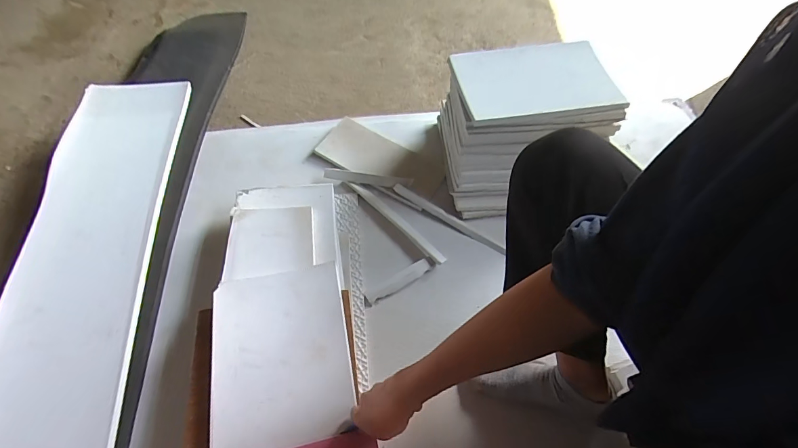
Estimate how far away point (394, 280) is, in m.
0.66
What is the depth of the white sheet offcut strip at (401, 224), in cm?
71.8
